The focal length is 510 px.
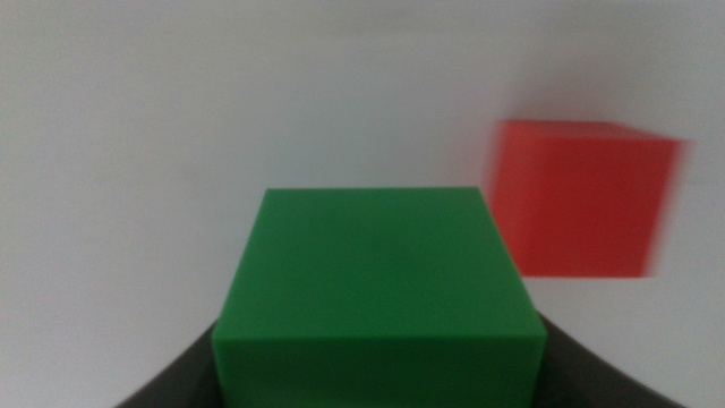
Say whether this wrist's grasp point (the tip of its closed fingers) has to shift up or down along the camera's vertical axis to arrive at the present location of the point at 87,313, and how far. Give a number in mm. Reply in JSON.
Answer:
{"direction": "down", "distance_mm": 20}

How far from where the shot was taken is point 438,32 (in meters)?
0.206

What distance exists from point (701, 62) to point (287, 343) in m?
0.213

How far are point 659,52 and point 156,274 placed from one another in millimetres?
234

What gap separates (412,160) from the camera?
219mm

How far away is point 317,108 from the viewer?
8.36 inches

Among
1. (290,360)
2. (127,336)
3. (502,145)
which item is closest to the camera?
(290,360)

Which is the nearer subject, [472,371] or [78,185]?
[472,371]

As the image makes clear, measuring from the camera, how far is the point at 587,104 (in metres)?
0.216

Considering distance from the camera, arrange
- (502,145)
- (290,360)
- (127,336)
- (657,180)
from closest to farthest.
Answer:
(290,360)
(657,180)
(502,145)
(127,336)

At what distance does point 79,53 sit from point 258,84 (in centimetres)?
7.0

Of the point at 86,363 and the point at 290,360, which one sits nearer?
the point at 290,360

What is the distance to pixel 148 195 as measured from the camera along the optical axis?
22.0 cm

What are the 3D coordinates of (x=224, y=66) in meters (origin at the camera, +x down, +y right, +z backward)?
(-0.056, -0.058, -0.207)

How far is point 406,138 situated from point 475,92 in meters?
0.034

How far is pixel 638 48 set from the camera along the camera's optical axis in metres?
0.210

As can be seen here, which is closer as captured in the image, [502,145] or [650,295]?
[502,145]

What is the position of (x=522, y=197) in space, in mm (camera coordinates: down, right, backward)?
(-3, 52, -172)

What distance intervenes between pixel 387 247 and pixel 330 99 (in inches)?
4.40

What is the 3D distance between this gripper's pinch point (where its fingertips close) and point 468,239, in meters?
0.029

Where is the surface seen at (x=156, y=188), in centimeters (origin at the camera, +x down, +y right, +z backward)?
(-0.8, -9.0, -21.9)

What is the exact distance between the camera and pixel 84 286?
0.230 meters

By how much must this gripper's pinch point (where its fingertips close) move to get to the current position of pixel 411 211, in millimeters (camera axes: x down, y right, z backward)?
(-27, 8, -16)

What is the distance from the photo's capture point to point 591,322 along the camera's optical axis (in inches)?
9.58

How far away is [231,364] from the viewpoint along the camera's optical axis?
8.9 centimetres

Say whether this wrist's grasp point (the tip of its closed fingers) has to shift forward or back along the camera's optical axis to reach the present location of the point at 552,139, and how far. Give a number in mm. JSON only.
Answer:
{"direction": "forward", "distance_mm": 41}
